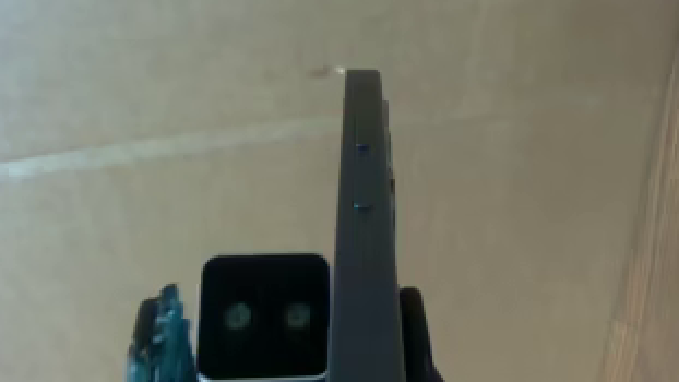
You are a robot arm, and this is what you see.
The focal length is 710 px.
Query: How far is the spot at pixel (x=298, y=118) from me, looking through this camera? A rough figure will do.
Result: The spot at pixel (x=298, y=118) sits about 0.46 metres away.
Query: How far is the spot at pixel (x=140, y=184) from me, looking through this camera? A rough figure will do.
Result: The spot at pixel (x=140, y=184) sits about 0.48 metres away.
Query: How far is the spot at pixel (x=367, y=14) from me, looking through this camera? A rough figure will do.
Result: The spot at pixel (x=367, y=14) sits about 0.42 metres away.
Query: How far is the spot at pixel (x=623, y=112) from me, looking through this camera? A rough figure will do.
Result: The spot at pixel (x=623, y=112) sits about 0.49 metres away.
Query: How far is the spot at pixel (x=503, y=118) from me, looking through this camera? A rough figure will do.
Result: The spot at pixel (x=503, y=118) sits about 0.48 metres away.
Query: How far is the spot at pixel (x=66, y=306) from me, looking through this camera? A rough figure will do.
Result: The spot at pixel (x=66, y=306) sits about 0.55 metres away.
